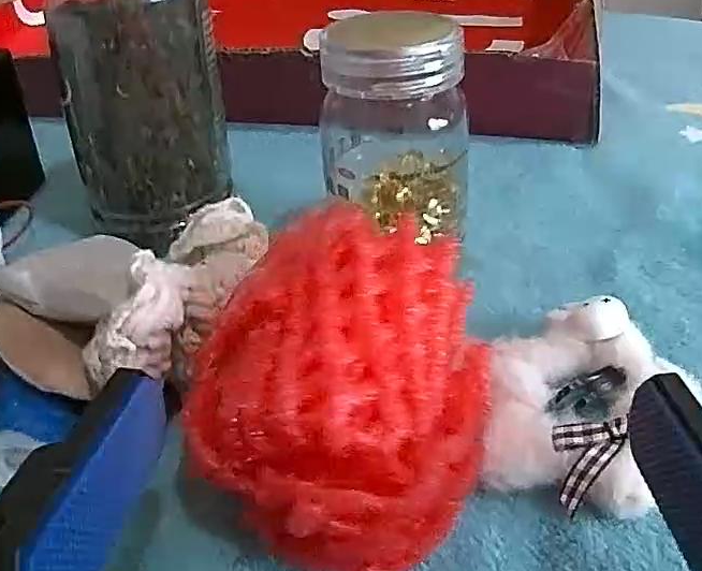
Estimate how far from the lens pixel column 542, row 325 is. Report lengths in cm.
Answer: 17.6 cm
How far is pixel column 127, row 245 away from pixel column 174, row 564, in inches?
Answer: 3.4 in
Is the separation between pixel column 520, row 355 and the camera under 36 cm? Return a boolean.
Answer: true
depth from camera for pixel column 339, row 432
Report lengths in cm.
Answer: 10.2 cm
